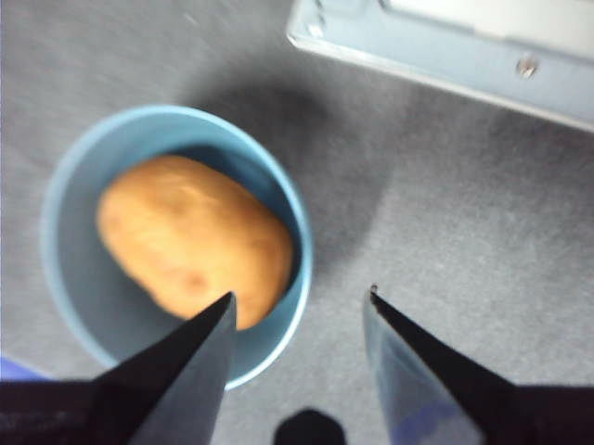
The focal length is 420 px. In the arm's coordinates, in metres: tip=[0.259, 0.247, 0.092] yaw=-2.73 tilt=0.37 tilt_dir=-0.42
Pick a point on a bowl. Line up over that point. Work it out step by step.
Bowl: at (79, 185)
Going straight down, the gripper lands at: (343, 257)
Error right in the picture ≈ -0.109 m
Error up in the picture ≈ 0.035 m
Picture right, in the arm's axes = (cos(yaw), sin(yaw)) = (cos(-2.73), sin(-2.73)) = (-0.916, -0.400)
Picture up, in the arm's axes = (-sin(yaw), cos(yaw)) = (0.400, -0.916)
Move = error right × picture right + error up × picture up = -0.109 × (-0.916, -0.400) + 0.035 × (0.400, -0.916) = (0.114, 0.012) m
Target = tip + move = (0.259, 0.247) + (0.114, 0.012) = (0.373, 0.259) m
Distance to move = √(0.114² + 0.012²) = 0.115 m
Lined up already (within 0.02 m)? 0.115 ≥ 0.02, so no
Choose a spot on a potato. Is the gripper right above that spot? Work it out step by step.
Potato: at (194, 242)
Going straight down, the gripper lands at: (343, 257)
Error right in the picture ≈ -0.051 m
Error up in the picture ≈ 0.013 m
Picture right, in the arm's axes = (cos(yaw), sin(yaw)) = (cos(-2.73), sin(-2.73)) = (-0.916, -0.400)
Picture up, in the arm's axes = (-sin(yaw), cos(yaw)) = (0.400, -0.916)
Move = error right × picture right + error up × picture up = -0.051 × (-0.916, -0.400) + 0.013 × (0.400, -0.916) = (0.052, 0.008) m
Target = tip + move = (0.259, 0.247) + (0.052, 0.008) = (0.311, 0.255) m
Distance to move = √(0.052² + 0.008²) = 0.053 m
Lined up (within 0.02 m)? 0.053 ≥ 0.02, so no
